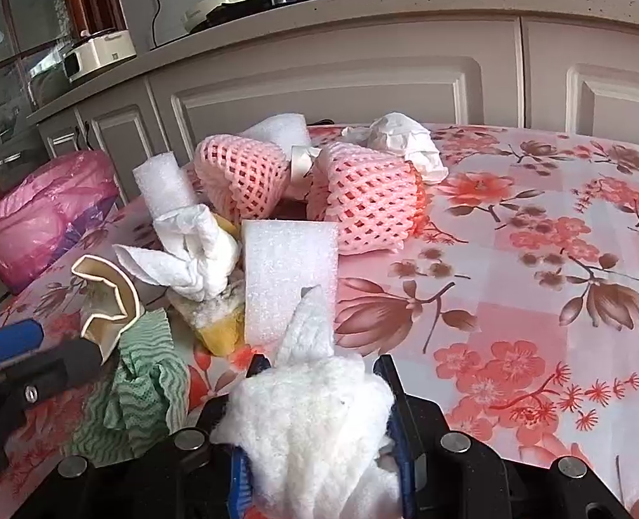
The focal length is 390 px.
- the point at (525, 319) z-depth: 20.3 centimeters
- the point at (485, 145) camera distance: 42.6 centimeters
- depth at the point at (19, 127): 119.5 centimeters
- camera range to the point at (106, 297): 20.8 centimeters
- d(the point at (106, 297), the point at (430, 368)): 18.9 centimeters
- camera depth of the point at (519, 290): 22.3 centimeters
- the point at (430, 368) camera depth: 19.3 centimeters
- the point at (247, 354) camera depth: 22.8 centimeters
